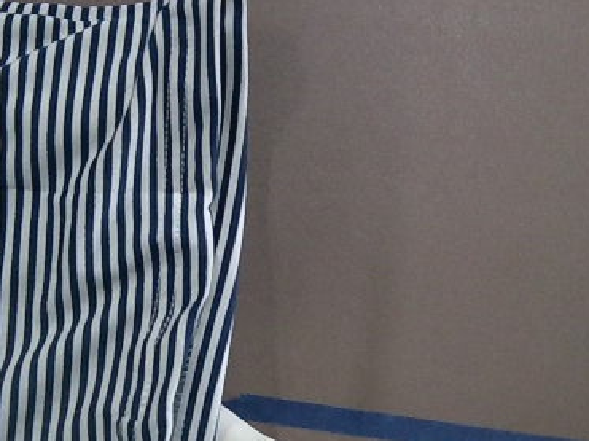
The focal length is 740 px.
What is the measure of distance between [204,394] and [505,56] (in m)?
0.173

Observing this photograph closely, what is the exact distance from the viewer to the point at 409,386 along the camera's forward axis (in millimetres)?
275

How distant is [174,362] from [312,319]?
5.5 cm

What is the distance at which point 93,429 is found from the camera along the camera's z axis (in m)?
0.252

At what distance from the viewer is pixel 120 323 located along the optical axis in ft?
0.864

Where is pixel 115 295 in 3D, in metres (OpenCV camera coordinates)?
(-0.066, 0.027, 0.266)

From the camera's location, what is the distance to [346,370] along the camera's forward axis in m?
0.273

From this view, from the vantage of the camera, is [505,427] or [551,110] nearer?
[505,427]

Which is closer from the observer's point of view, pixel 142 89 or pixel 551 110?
pixel 142 89

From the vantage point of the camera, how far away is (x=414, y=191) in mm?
287

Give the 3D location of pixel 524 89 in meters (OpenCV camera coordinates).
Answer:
(0.087, -0.050, 0.298)

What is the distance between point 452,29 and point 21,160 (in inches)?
6.78

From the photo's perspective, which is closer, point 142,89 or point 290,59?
point 142,89

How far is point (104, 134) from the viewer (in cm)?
26.7

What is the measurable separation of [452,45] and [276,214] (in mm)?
95

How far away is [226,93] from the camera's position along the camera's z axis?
0.277 m

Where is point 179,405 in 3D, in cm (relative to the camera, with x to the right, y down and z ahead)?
(-4.0, 6.5, 25.3)

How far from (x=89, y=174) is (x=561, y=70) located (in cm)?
18.5

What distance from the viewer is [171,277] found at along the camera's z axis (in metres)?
0.265

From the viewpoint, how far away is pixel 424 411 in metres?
0.274

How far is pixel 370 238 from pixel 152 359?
93mm
